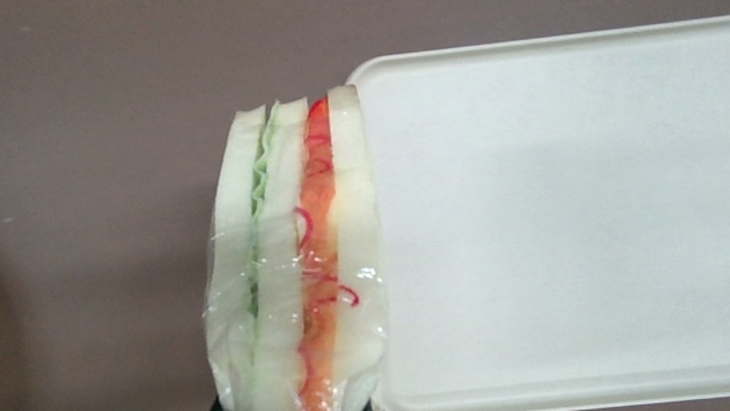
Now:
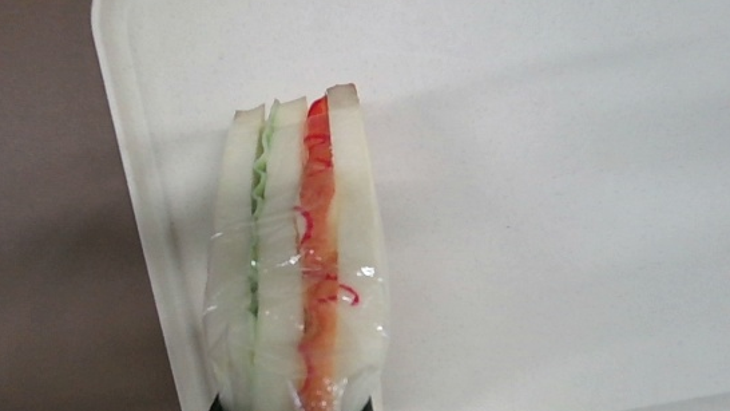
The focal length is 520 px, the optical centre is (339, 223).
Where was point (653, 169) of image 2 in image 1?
[679, 207]
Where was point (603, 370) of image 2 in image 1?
[641, 341]
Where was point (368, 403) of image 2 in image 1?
on the gripper
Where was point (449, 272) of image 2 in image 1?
[540, 266]
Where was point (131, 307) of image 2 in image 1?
hidden
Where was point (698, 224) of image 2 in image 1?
[709, 246]
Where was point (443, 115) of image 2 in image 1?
[542, 165]
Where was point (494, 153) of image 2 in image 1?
[573, 191]
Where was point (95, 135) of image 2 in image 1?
hidden
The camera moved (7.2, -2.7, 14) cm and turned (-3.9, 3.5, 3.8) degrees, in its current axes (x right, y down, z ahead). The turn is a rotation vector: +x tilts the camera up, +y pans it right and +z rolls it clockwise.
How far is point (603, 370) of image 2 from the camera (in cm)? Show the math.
In image 1: (641, 341)
Lens distortion: small
With the camera's turn undone = (641, 341) rotated by (3.9, -3.5, -3.8) degrees = (602, 283)
Parallax in y = 283 - 370 = -87 px
Pixels from centre = 283 - 223 = 60 px
Depth = (focal length * move down - pixels from centre * move ahead) / parallax = (520 * (-2.7) - 60 * 14) / (-87) = (-1404 - 840) / (-87) = -2244 / (-87) = 25.8 cm
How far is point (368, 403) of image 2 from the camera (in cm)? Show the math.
In image 1: it moves with the camera, so can't triangulate
Estimated depth: about 13.1 cm
